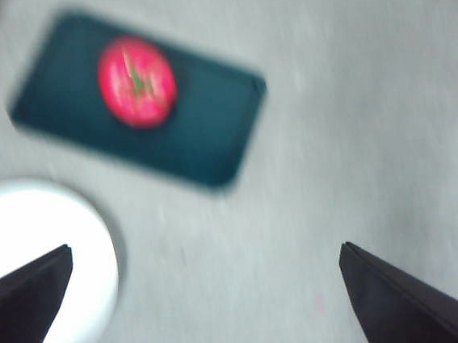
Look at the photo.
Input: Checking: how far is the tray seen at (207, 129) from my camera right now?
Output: 0.426 m.
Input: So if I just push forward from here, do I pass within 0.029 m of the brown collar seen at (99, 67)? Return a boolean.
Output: I don't see a brown collar.
